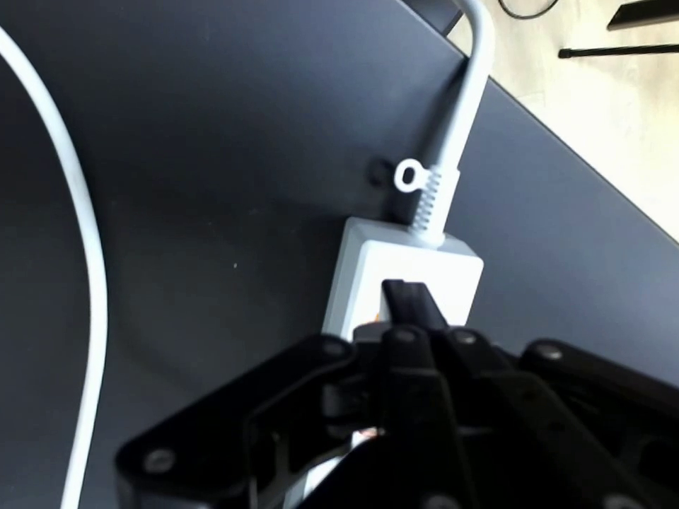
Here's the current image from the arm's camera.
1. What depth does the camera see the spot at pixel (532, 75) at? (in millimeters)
1072 mm.
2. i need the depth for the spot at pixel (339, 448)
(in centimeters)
12.2 cm.
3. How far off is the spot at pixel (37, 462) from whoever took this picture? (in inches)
9.7 in.
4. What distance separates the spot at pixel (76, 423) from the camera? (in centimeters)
24.3 cm.
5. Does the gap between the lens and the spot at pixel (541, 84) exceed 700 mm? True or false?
True.
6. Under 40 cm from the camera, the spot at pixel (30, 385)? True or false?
True.
